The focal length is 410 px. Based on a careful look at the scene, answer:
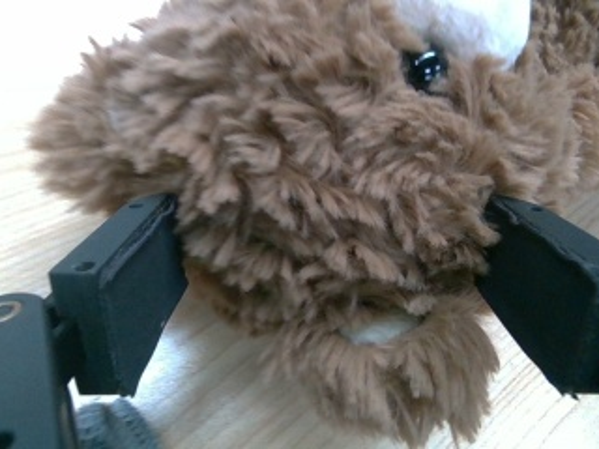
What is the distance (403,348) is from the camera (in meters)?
0.092

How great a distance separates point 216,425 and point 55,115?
10.9 centimetres

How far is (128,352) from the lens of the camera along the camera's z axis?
0.076 metres

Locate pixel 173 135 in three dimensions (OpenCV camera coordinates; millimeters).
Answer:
(-29, -20, 92)

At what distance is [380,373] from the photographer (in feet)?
0.301

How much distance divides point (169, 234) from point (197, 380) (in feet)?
0.243

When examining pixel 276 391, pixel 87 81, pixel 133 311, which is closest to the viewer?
pixel 133 311

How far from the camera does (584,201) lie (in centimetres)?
22.7

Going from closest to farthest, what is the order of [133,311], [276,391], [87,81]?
[133,311], [87,81], [276,391]

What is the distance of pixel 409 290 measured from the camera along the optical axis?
9.5cm

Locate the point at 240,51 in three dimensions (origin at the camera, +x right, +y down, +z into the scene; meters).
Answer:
(-0.013, -0.038, 0.090)

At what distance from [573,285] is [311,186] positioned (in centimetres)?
5.3

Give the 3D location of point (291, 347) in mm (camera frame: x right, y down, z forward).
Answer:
(-2, 29, 97)

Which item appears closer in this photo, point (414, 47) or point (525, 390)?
point (414, 47)

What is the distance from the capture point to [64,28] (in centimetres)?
21.7

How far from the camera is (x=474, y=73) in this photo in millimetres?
98

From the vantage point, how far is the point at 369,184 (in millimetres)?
88

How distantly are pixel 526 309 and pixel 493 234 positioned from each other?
0.70 inches

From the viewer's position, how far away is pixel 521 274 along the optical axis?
0.085 m

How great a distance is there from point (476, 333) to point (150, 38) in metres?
0.103

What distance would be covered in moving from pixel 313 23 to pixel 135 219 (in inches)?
2.27

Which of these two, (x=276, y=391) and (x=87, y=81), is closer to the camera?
(x=87, y=81)
